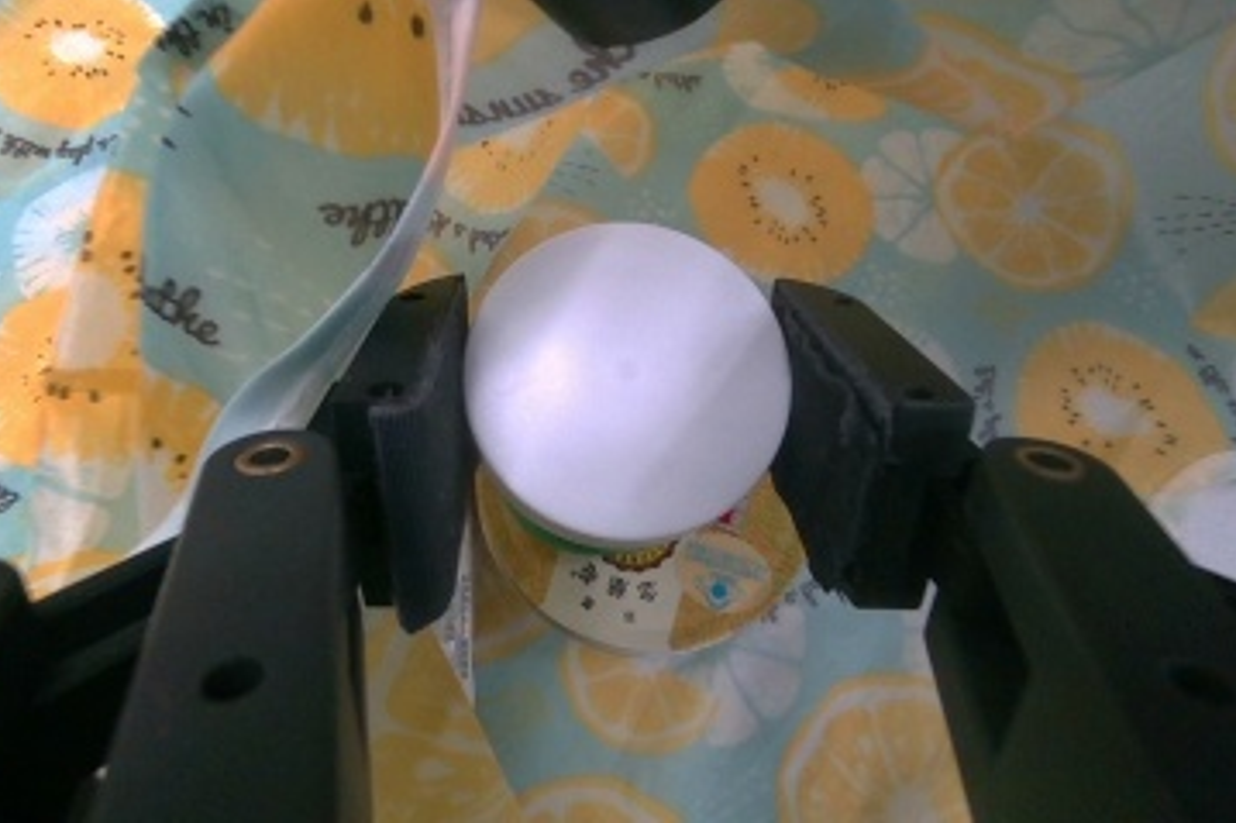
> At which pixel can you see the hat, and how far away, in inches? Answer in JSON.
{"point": null, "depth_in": null}
